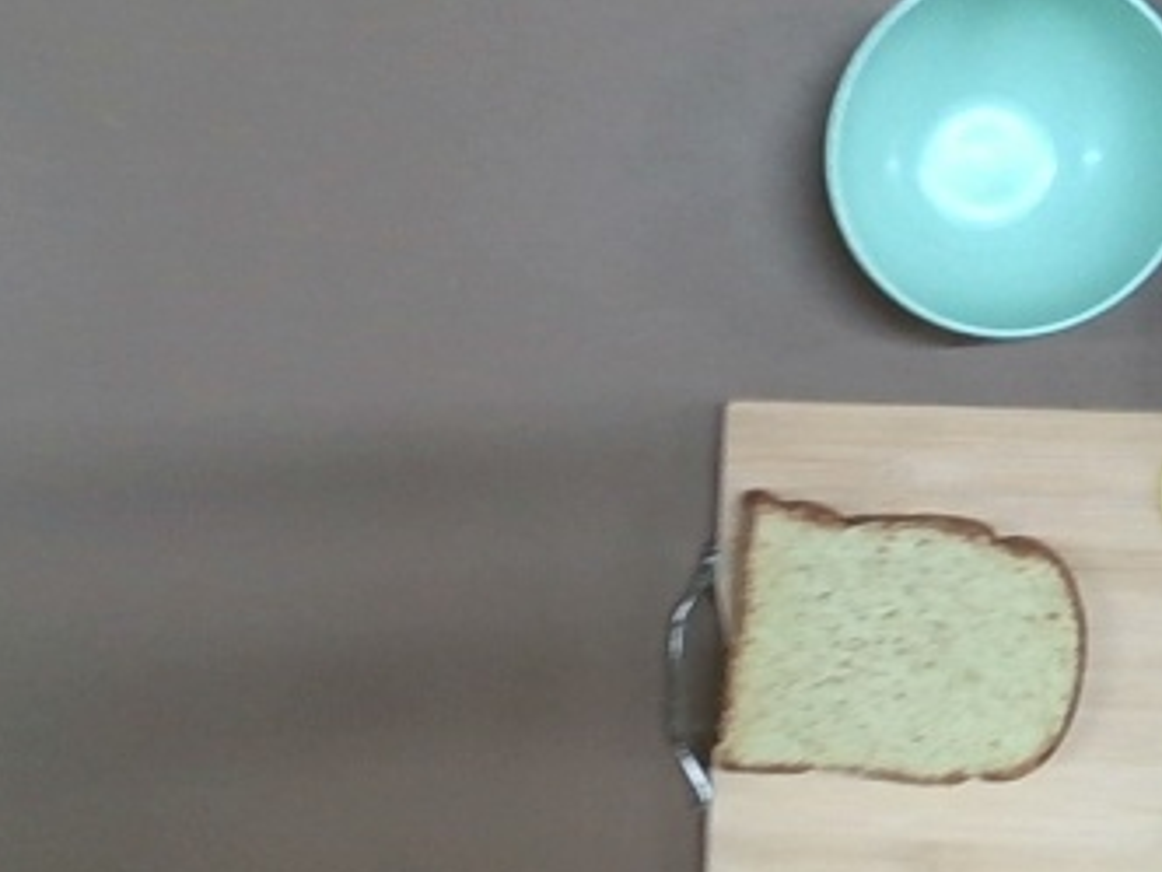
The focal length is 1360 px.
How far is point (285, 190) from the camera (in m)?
0.56
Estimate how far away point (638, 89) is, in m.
0.54
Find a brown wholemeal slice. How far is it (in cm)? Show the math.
Position in the image: (901, 642)
Edge pixels: (731, 628), (1083, 662)
Span in the image = sqrt((1083 - 731)^2 + (662 - 628)^2) = 354 px
Actual span ≈ 14.4 cm
Distance from the camera = focal length * actual span / span in the image = 1360 * 14.4 / 354 = 55.3 cm
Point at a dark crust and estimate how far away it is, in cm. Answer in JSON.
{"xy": [754, 499], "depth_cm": 55.6}
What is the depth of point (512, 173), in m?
0.55
